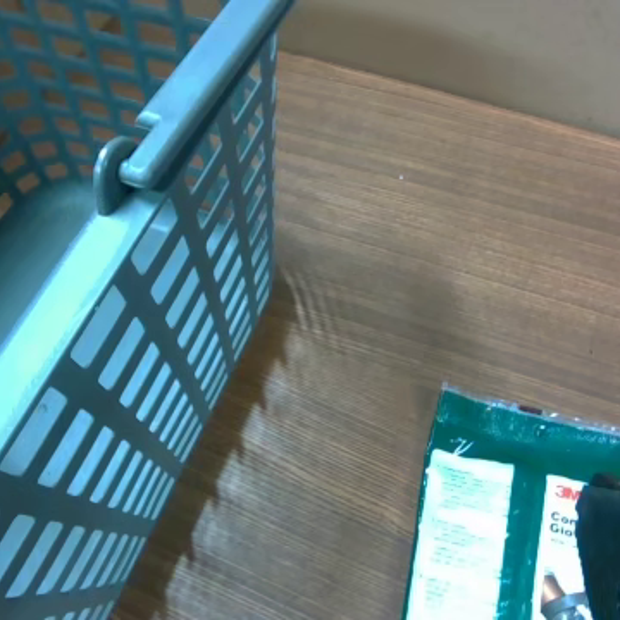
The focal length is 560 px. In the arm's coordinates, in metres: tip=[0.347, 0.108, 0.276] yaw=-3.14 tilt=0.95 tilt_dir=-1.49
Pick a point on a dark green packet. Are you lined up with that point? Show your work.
Dark green packet: pixel (519, 519)
Going straight down, the gripper lands at: (329, 581)
Offset right in the image: about 0.118 m
Offset up in the image: about 0.036 m
Image right, in the arm's axes = (cos(yaw), sin(yaw)) = (cos(-3.14), sin(-3.14)) = (-1.000, -0.002)
Image up, in the arm's axes = (-sin(yaw), cos(yaw)) = (0.002, -1.000)
Move = offset right * image right + offset up * image up = 0.118 * (-1.000, -0.002) + 0.036 * (0.002, -1.000) = (-0.118, -0.036) m
Target = tip + move = (0.347, 0.108) + (-0.118, -0.036) = (0.229, 0.072) m
Distance to move = sqrt((-0.118)^2 + (-0.036)^2) = 0.123 m
Lined up (within 0.02 m)? 0.123 >= 0.02, so no
